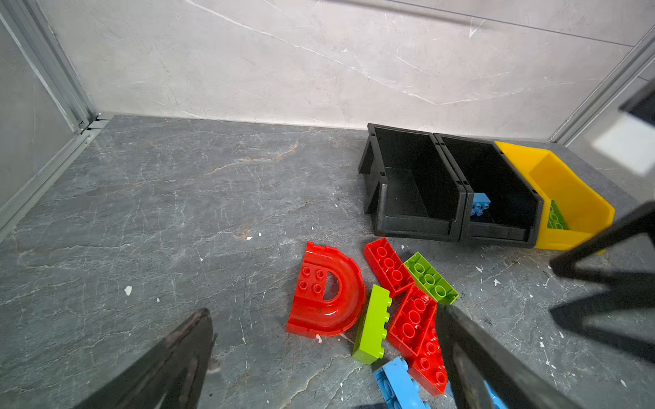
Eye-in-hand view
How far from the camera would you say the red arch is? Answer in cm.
27.3 centimetres
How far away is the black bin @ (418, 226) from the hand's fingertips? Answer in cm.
25.3 centimetres
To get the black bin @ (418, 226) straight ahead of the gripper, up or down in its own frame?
Down
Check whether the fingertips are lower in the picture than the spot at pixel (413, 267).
Yes
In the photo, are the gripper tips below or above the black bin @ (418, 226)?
Below
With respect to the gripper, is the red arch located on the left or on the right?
Right
